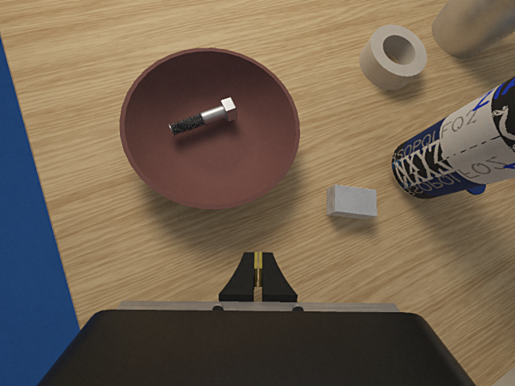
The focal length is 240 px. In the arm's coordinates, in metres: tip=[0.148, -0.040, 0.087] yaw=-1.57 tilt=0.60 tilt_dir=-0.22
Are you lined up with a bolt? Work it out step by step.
Bolt: at (206, 117)
Going straight down, the gripper lands at: (253, 259)
Gap right in the picture ~ -0.038 m
Gap up in the picture ~ 0.101 m
Picture right, in the arm's axes = (cos(yaw), sin(yaw)) = (cos(-1.57), sin(-1.57)) = (0.001, -1.000)
Picture up, in the arm's axes = (-sin(yaw), cos(yaw)) = (1.000, 0.001)
Move = gap right * picture right + gap up * picture up = -0.038 * (0.001, -1.000) + 0.101 * (1.000, 0.001) = (0.101, 0.038) m
Goal = tip + move = (0.148, -0.040) + (0.101, 0.038) = (0.249, -0.002) m
Length of the move = sqrt(0.101**2 + 0.038**2) = 0.108 m
Lined up (within 0.02 m)? 0.108 >= 0.02, so no
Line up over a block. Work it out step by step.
Block: at (352, 202)
Going straight down, the gripper lands at: (253, 259)
Gap right in the picture ~ 0.071 m
Gap up in the picture ~ 0.042 m
Picture right, in the arm's axes = (cos(yaw), sin(yaw)) = (cos(-1.57), sin(-1.57)) = (0.001, -1.000)
Picture up, in the arm's axes = (-sin(yaw), cos(yaw)) = (1.000, 0.001)
Move = gap right * picture right + gap up * picture up = 0.071 * (0.001, -1.000) + 0.042 * (1.000, 0.001) = (0.042, -0.071) m
Goal = tip + move = (0.148, -0.040) + (0.042, -0.071) = (0.190, -0.111) m
Length of the move = sqrt(0.042**2 + (-0.071)**2) = 0.082 m
Already lined up (within 0.02 m)? 0.082 >= 0.02, so no
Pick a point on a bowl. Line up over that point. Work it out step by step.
Bowl: at (216, 148)
Going straight down, the gripper lands at: (253, 259)
Gap right in the picture ~ -0.030 m
Gap up in the picture ~ 0.083 m
Picture right, in the arm's axes = (cos(yaw), sin(yaw)) = (cos(-1.57), sin(-1.57)) = (0.001, -1.000)
Picture up, in the arm's axes = (-sin(yaw), cos(yaw)) = (1.000, 0.001)
Move = gap right * picture right + gap up * picture up = -0.030 * (0.001, -1.000) + 0.083 * (1.000, 0.001) = (0.083, 0.030) m
Goal = tip + move = (0.148, -0.040) + (0.083, 0.030) = (0.231, -0.010) m
Length of the move = sqrt(0.083**2 + 0.030**2) = 0.088 m
Already lined up (within 0.02 m)? 0.088 >= 0.02, so no
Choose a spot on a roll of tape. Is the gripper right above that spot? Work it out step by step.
Roll of tape: at (397, 47)
Going straight down, the gripper lands at: (253, 259)
Gap right in the picture ~ 0.136 m
Gap up in the picture ~ 0.197 m
Picture right, in the arm's axes = (cos(yaw), sin(yaw)) = (cos(-1.57), sin(-1.57)) = (0.001, -1.000)
Picture up, in the arm's axes = (-sin(yaw), cos(yaw)) = (1.000, 0.001)
Move = gap right * picture right + gap up * picture up = 0.136 * (0.001, -1.000) + 0.197 * (1.000, 0.001) = (0.197, -0.136) m
Goal = tip + move = (0.148, -0.040) + (0.197, -0.136) = (0.345, -0.176) m
Length of the move = sqrt(0.197**2 + (-0.136)**2) = 0.239 m
Lined up (within 0.02 m)? 0.239 >= 0.02, so no
